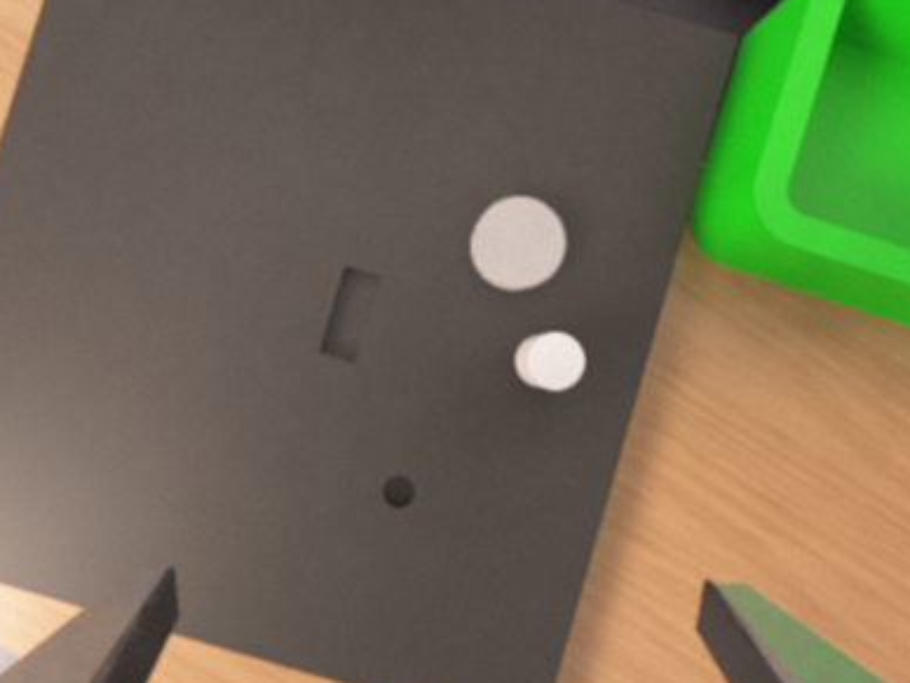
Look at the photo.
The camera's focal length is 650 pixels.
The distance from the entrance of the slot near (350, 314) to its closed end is 4 mm.
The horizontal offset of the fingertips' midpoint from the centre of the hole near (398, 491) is 10 mm.
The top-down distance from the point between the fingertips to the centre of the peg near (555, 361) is 53 mm.
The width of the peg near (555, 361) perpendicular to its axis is 14 mm.
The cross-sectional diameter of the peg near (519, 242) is 23 mm.
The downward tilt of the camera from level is 84 degrees.
